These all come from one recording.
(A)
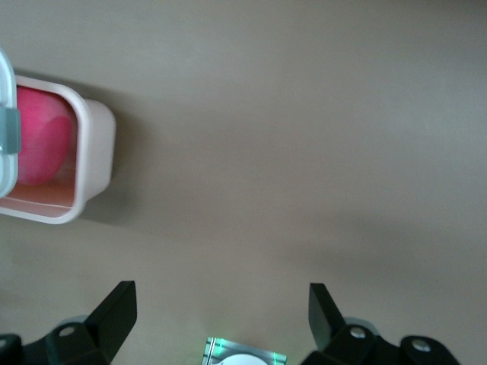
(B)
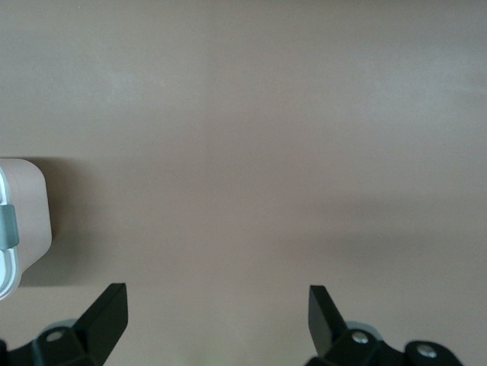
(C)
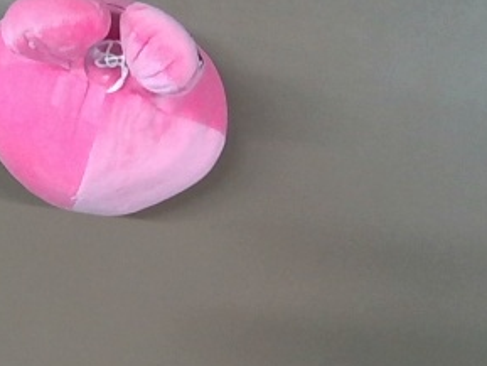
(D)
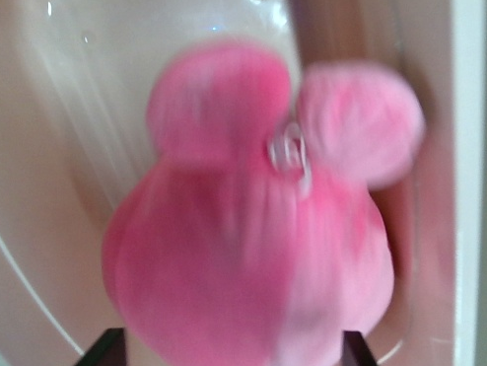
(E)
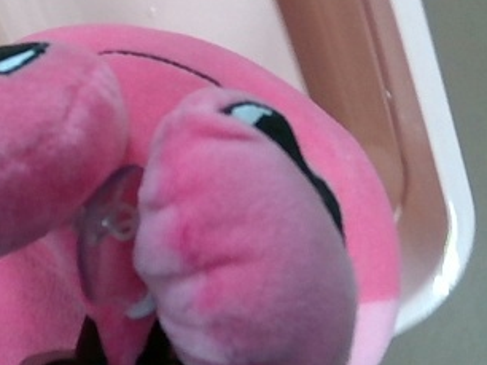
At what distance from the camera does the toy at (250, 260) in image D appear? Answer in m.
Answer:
0.177 m
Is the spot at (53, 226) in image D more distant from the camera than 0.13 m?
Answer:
yes
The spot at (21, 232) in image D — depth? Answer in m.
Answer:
0.296 m
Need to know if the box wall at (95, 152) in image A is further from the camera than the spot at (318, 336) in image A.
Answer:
yes
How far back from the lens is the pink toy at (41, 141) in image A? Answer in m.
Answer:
0.491 m
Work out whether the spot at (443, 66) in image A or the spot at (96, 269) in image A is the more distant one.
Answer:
the spot at (96, 269) in image A
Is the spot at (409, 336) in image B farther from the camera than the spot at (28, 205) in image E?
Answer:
yes
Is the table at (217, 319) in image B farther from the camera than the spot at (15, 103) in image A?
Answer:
yes
